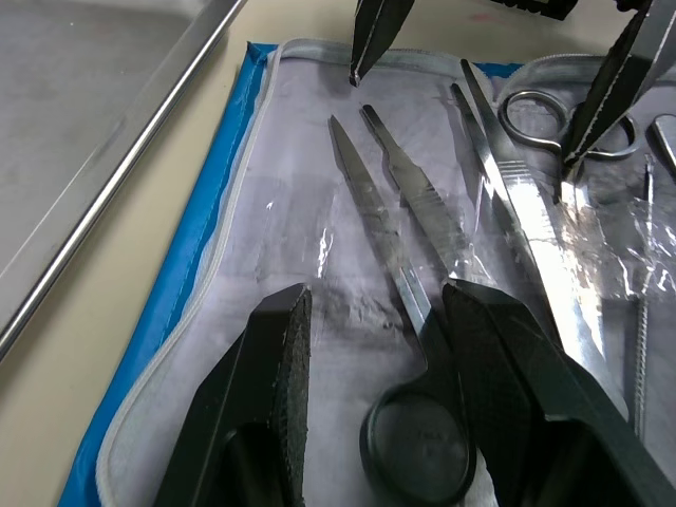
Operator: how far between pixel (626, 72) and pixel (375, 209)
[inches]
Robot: 3.1 inches
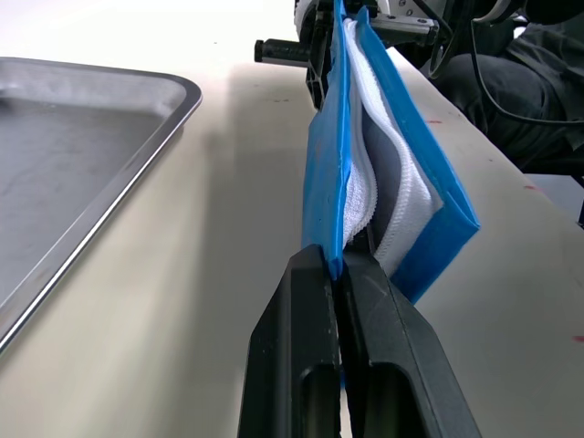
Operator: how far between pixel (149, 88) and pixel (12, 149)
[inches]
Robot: 4.2 inches
